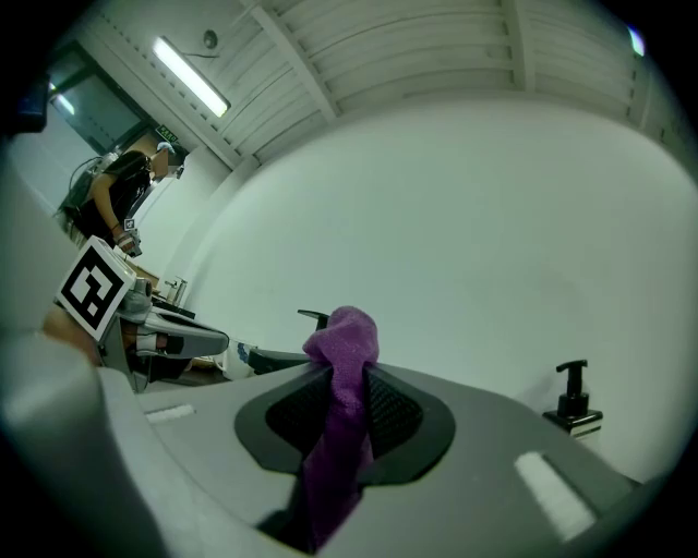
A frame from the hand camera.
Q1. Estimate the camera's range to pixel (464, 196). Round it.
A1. It's roughly 31 cm from the lens.

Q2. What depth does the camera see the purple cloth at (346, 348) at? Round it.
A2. It's 10 cm away.

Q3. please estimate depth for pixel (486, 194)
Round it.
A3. I'd say 28 cm.

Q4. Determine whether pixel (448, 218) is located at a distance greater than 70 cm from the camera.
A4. No.

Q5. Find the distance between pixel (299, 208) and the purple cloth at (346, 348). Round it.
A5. Best guess: 63 cm.

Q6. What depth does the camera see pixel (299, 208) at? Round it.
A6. Estimated at 61 cm.

